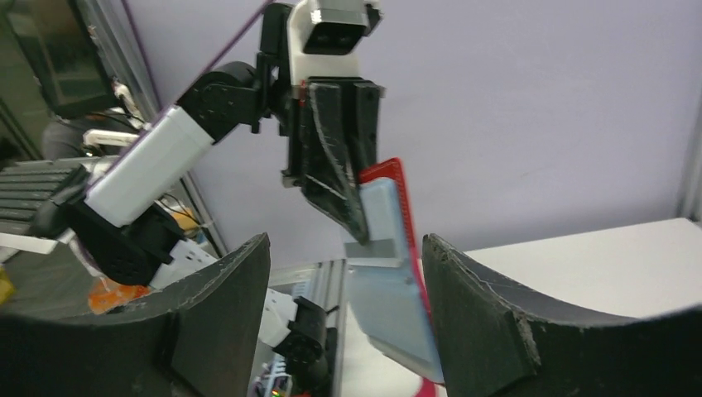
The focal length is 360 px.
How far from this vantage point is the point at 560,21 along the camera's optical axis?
1.952ft

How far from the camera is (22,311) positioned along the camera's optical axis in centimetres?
252.1

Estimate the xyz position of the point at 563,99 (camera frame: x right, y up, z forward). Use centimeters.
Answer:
(39.6, 18.5, 65.7)

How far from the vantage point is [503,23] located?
60.2cm

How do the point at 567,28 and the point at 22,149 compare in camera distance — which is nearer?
the point at 567,28

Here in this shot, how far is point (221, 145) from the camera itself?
74.1 centimetres

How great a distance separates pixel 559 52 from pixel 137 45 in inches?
29.80

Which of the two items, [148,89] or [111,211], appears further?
[148,89]

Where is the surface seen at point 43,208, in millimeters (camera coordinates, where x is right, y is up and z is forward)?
(-467, -13, 542)

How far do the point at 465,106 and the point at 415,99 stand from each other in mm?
96

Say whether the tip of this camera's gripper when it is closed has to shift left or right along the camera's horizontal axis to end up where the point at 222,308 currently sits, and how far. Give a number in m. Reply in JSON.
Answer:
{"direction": "left", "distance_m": 0.031}

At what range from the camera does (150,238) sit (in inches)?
17.94

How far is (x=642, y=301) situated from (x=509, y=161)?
0.322 metres

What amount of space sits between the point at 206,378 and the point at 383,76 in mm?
641

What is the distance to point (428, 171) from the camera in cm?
74.4

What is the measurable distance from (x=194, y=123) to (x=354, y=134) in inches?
7.30

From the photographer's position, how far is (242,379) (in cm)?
11.0

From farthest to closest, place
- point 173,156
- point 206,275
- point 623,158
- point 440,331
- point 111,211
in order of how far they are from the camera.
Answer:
point 623,158 > point 111,211 > point 173,156 > point 440,331 > point 206,275

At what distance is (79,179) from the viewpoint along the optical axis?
24.17 inches

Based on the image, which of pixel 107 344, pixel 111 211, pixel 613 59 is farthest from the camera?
pixel 613 59

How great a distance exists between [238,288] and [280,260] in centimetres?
80.0

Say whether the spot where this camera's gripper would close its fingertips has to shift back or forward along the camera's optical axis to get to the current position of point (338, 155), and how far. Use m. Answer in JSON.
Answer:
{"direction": "forward", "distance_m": 0.121}

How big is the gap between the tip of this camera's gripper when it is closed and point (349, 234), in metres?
0.143

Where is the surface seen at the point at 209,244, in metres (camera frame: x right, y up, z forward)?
(-0.331, -0.106, 0.843)

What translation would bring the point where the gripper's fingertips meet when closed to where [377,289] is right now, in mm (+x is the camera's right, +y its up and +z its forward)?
(23, -51, 122)

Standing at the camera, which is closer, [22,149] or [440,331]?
[440,331]

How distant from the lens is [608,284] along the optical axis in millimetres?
621
